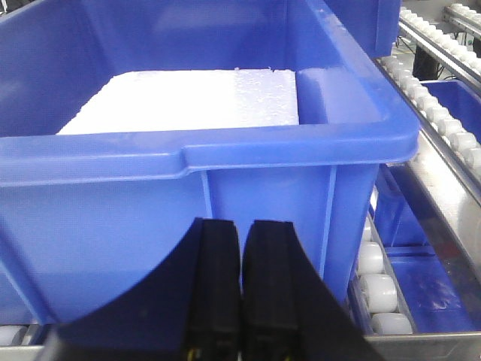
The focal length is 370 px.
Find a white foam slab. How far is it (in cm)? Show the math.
Pixel: (188, 101)
Edge pixels: (85, 103), (296, 95)
Apparent size = √((296 − 85)² + (103 − 95)²) = 211 px
Physical size ≈ 25.4 cm
Depth = focal length × physical size ÷ apparent size = 370 × 25.4 ÷ 211 = 44.5 cm
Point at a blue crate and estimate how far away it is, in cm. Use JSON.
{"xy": [225, 150], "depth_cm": 17.0}
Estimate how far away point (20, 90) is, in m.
0.382
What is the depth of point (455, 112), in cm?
105.3
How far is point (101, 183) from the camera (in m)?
0.199
